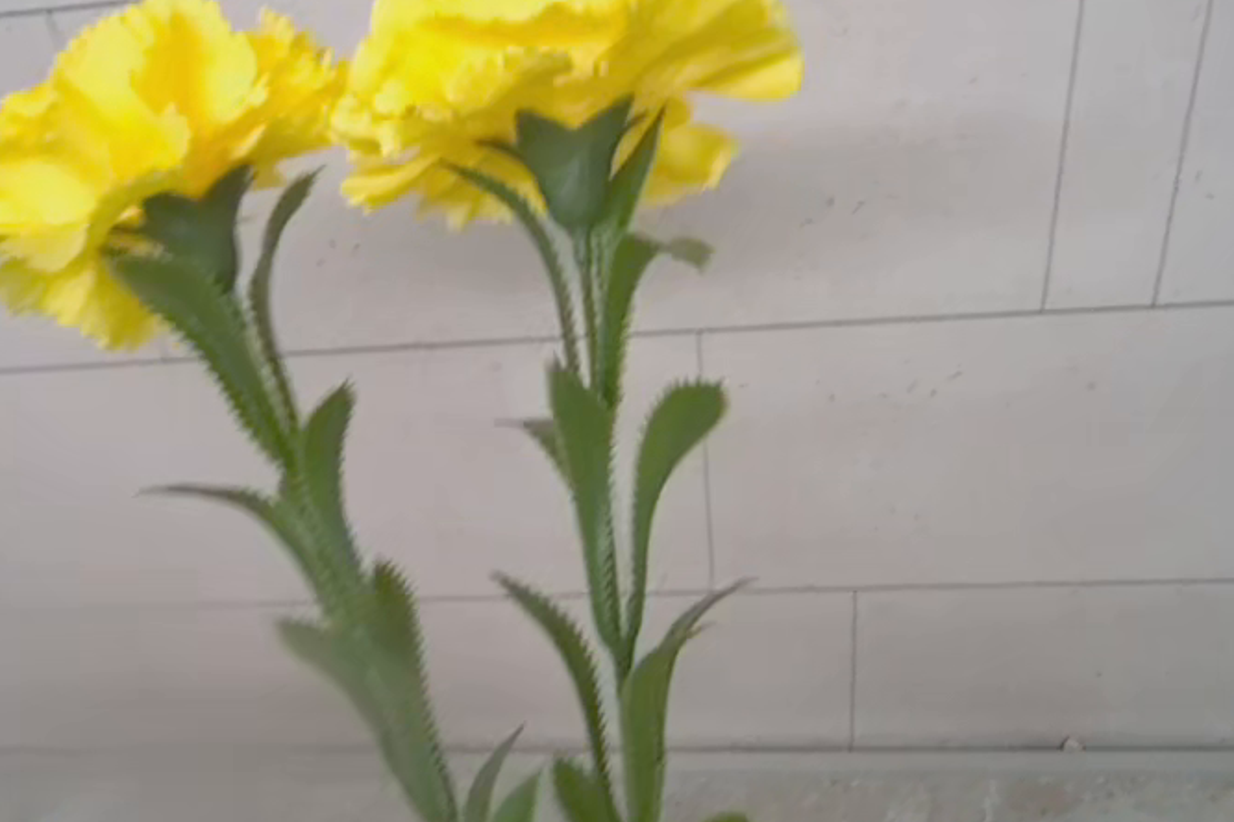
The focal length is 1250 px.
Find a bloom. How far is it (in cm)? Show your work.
Pixel: (642, 21)
Opposite edges: (340, 135), (789, 24)
Span in the image = √((789 − 340)² + (135 − 24)²) = 463 px
Physical span ≈ 7.0 cm
Distance from the camera = focal length × physical span / span in the image = 1250 × 7.0 / 463 = 18.9 cm
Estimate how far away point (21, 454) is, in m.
0.524
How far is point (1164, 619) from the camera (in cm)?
51.0
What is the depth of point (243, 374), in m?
0.214
